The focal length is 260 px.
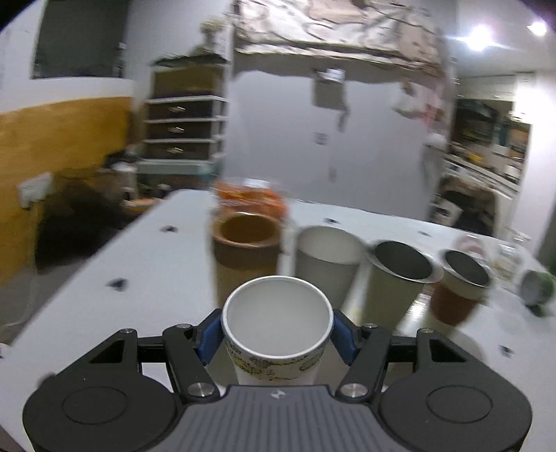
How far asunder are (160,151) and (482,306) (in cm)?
123.9

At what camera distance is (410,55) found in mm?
831

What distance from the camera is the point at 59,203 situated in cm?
68.0

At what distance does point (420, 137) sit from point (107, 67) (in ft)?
5.44

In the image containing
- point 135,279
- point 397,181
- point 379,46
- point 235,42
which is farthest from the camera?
point 397,181

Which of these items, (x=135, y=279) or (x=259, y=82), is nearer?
(x=135, y=279)

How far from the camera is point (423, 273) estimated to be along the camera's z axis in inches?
10.09

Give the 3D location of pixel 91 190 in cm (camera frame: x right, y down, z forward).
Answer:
(-67.2, -22.9, 74.3)

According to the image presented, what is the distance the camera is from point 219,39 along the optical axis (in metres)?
0.91

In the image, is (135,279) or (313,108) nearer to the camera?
(135,279)

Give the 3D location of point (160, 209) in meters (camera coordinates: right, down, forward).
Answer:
(-0.276, -0.103, 0.565)

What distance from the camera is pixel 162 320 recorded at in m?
0.29

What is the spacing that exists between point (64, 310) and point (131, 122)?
4.237ft

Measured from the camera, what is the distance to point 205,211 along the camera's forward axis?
22.50 inches

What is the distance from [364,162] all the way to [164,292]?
1148mm

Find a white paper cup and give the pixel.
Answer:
(276,312)

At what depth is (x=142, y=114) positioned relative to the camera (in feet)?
3.72

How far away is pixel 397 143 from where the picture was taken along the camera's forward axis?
1100 mm
